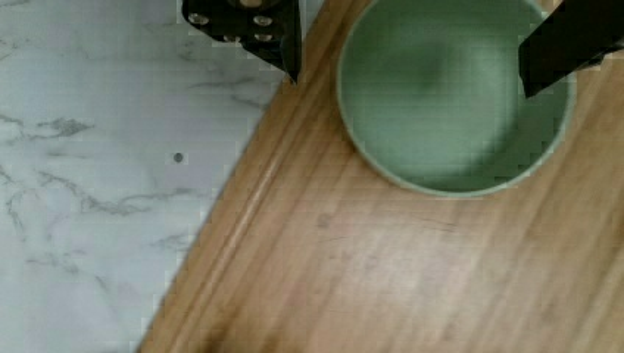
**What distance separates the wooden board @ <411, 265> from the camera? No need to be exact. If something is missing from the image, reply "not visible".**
The wooden board @ <411, 265> sits 11 inches from the camera.

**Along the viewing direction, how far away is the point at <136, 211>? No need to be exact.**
The distance between the lens and the point at <136, 211> is 12 inches.

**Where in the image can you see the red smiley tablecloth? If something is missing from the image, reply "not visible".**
not visible

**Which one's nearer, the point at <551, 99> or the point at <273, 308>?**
Of the point at <551, 99> and the point at <273, 308>, the shallower in depth is the point at <551, 99>.

